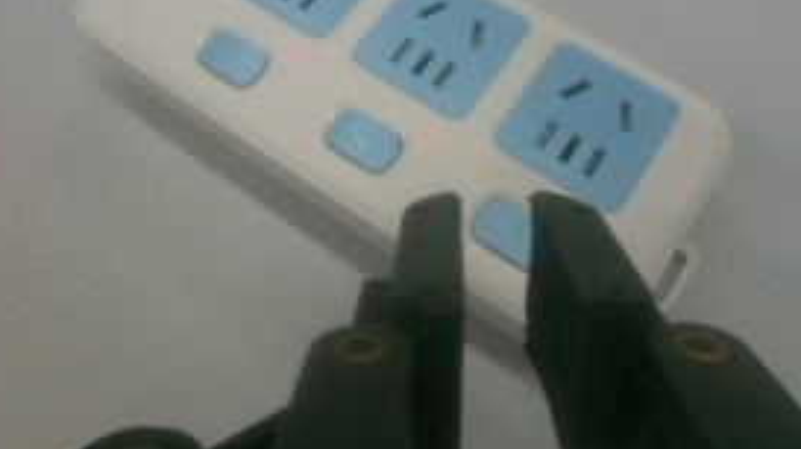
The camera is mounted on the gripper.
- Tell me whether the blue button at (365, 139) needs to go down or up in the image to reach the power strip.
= up
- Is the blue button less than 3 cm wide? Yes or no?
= Yes.
